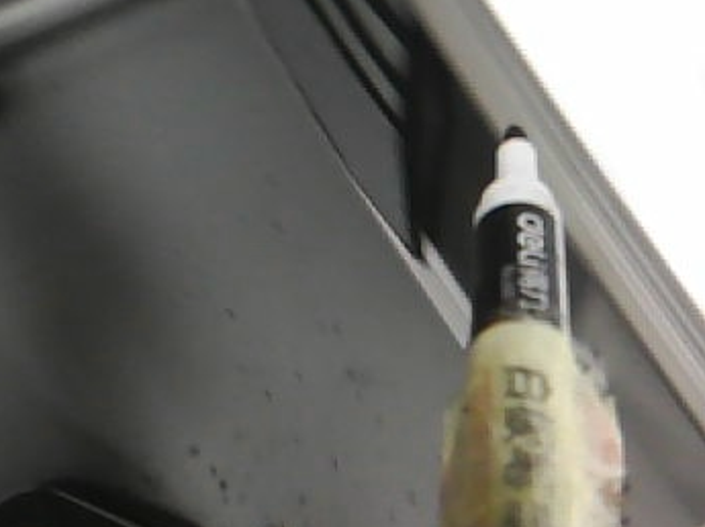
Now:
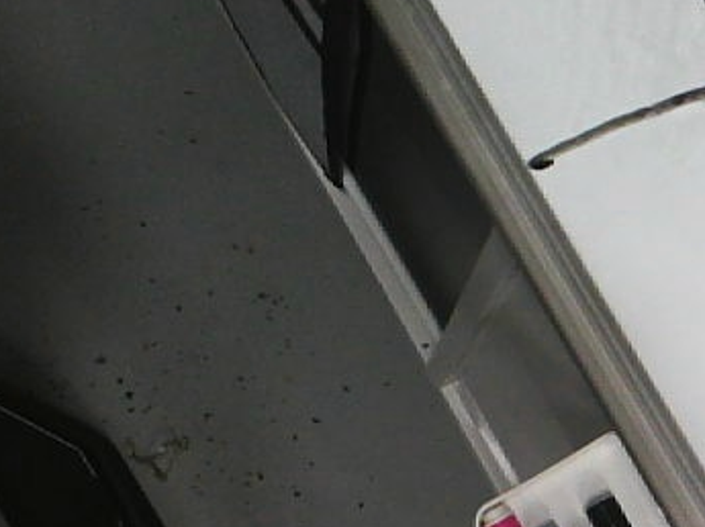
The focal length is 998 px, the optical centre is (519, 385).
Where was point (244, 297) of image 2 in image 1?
[332, 378]
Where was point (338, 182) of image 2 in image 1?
[420, 257]
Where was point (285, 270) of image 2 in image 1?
[371, 348]
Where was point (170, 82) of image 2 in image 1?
[251, 171]
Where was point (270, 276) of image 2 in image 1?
[357, 355]
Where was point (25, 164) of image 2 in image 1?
[115, 262]
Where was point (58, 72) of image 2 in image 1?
[143, 170]
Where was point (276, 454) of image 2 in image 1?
out of view
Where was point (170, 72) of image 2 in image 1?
[251, 161]
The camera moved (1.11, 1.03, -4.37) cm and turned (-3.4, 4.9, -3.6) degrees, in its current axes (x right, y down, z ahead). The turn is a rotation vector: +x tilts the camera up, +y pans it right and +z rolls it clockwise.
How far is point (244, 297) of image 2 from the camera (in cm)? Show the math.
Match in image 1: (332, 378)
Lens distortion: small
Corrected for the turn = (332, 378) rotated by (3.4, -4.9, 3.6) degrees = (244, 303)
Shift in y = 303 - 297 = 6 px, too small to triangulate
Depth by eye ~ 115.8 cm
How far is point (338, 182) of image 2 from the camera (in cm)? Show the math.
Match in image 1: (420, 257)
Lens distortion: small
Corrected for the turn = (420, 257) rotated by (3.4, -4.9, 3.6) degrees = (342, 186)
Shift in x = 342 - 338 = 4 px, too small to triangulate
Depth by eye ~ 71.8 cm
